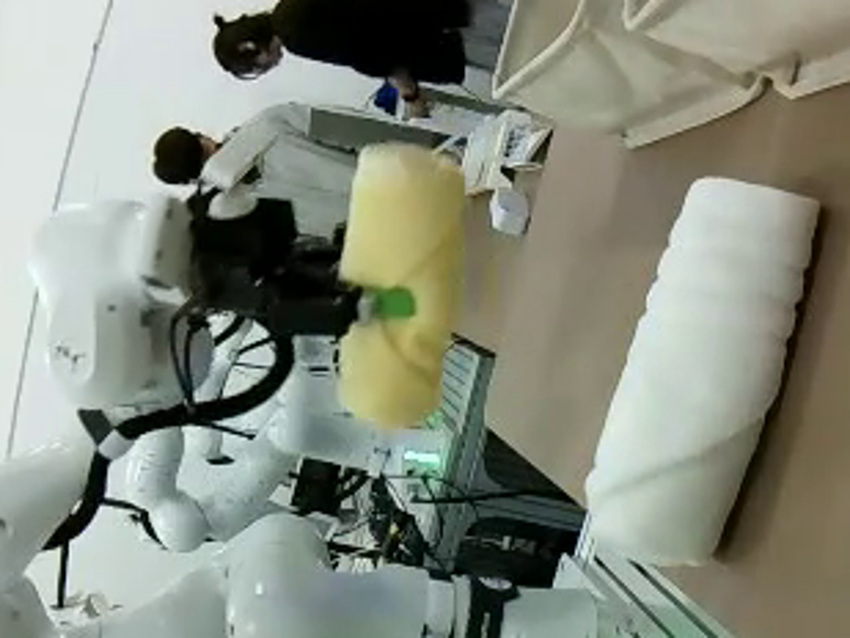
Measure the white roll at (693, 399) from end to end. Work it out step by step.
Real span ≈ 21.1 cm
Endpoints: (640, 558), (764, 188)
Apparent span = sqrt((764 - 640)^2 + (558 - 188)^2) = 390 px
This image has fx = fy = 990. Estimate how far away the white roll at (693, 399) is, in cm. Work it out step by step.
Depth = focal length * real span / apparent span = 990 * 21.1 / 390 = 53.6 cm
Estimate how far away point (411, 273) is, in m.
0.700
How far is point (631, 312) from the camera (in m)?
0.795
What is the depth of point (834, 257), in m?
0.501
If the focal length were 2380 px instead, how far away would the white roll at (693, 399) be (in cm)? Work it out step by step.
Depth = focal length * real span / apparent span = 2380 * 21.1 / 390 = 128.8 cm
